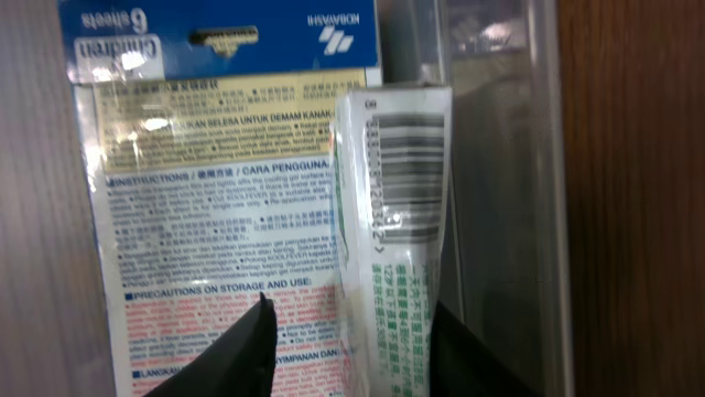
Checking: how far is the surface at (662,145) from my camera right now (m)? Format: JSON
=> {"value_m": 0.164}
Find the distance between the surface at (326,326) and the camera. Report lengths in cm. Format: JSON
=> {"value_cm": 12.7}
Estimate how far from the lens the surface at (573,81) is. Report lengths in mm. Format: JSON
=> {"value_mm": 158}
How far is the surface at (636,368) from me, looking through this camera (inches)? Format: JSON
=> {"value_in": 6.9}
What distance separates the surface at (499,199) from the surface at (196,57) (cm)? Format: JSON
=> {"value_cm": 13.3}
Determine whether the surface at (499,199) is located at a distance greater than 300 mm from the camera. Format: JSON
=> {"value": false}
